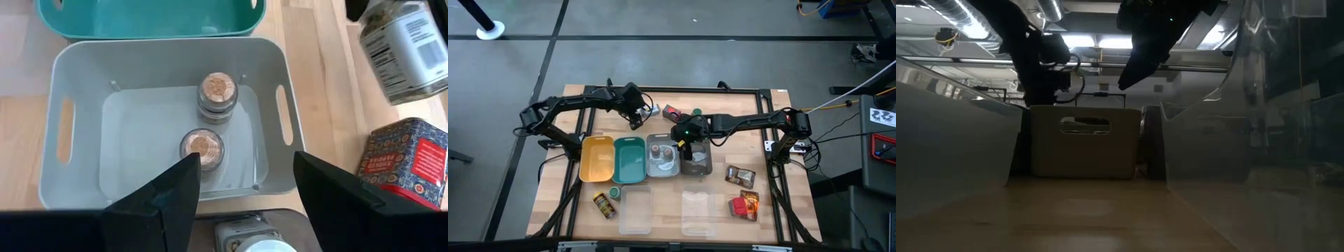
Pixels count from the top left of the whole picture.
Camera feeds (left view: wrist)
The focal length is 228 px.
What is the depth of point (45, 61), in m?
0.27
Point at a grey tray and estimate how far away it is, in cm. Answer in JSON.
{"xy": [83, 77], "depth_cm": 20.7}
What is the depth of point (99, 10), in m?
0.29
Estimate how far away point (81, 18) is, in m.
0.26
